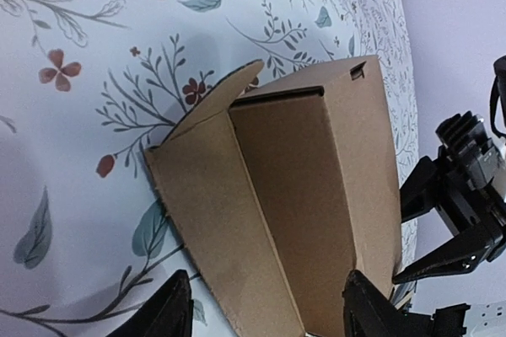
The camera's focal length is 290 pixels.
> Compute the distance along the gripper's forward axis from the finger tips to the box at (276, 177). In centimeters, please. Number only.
5.1
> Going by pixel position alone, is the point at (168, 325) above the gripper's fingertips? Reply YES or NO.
NO
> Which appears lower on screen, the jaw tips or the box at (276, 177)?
the jaw tips
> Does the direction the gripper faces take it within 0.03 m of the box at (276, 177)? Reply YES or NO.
YES
